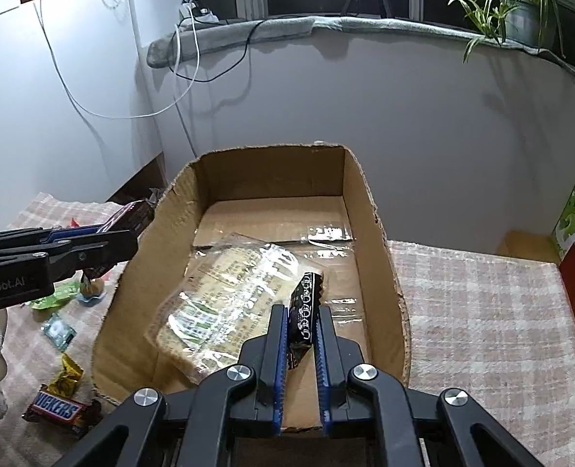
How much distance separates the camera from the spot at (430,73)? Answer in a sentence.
The spot at (430,73) has a depth from the camera of 45.5 cm.
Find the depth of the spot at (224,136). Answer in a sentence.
The spot at (224,136) appears at a camera distance of 69.6 cm.
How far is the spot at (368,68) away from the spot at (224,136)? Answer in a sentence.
distance from the spot at (368,68) to the spot at (224,136) is roughly 37.6 cm
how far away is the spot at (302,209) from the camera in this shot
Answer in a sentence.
Measured from the camera, the spot at (302,209) is 30.8 cm away.
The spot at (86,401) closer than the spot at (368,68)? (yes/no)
Yes.
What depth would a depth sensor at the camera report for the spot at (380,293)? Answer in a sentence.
Seen from the camera, the spot at (380,293) lies at a depth of 17.9 cm.
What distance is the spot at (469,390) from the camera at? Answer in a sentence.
The spot at (469,390) has a depth from the camera of 15.3 cm.
